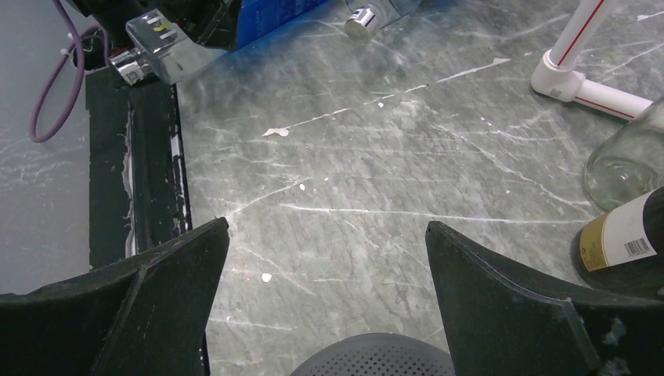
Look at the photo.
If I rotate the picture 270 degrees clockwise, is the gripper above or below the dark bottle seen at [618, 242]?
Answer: below
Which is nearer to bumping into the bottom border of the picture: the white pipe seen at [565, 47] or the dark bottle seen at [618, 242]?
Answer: the dark bottle
